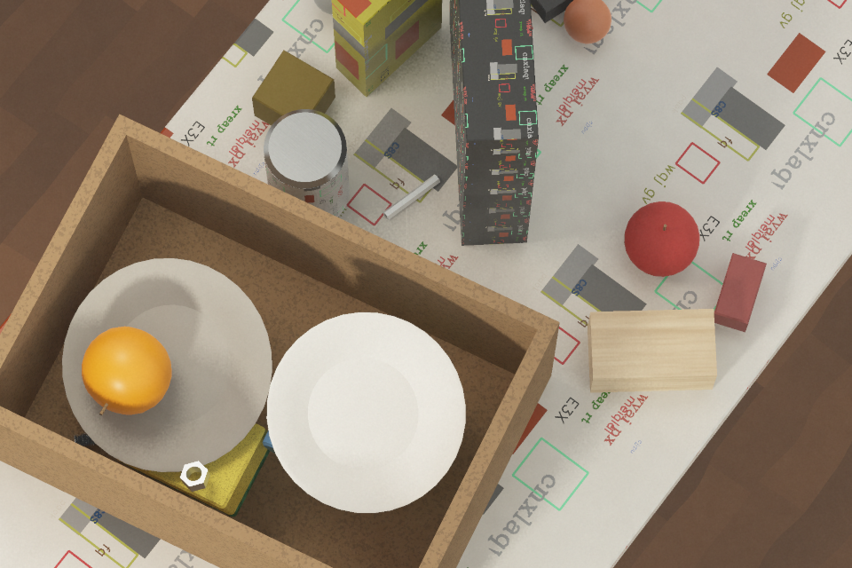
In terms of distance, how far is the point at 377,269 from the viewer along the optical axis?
2.718 m

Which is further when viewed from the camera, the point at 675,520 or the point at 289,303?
the point at 675,520

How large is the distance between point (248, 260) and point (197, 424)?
187mm

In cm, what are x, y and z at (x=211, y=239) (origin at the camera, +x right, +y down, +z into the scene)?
(-17.6, -3.7, 285.2)

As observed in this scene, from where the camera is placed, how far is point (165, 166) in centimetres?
273.3

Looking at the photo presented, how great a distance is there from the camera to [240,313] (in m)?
2.701

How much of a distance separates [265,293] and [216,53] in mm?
847

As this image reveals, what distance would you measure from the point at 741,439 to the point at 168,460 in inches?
38.59

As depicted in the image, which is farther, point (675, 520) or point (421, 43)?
point (675, 520)

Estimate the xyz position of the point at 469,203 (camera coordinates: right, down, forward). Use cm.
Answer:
(3.5, -6.3, 273.9)

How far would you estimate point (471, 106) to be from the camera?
2.589 meters

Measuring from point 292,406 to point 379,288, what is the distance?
153 mm

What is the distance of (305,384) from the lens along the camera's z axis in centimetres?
267.4

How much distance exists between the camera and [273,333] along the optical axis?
2830 mm

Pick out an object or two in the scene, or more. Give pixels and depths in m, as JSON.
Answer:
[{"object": "plate", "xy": [200, 355], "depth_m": 2.718}, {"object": "cube", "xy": [292, 90], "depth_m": 2.838}]

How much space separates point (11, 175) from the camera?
3.607 metres

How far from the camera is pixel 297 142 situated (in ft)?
9.020

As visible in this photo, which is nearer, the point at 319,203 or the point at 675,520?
the point at 319,203
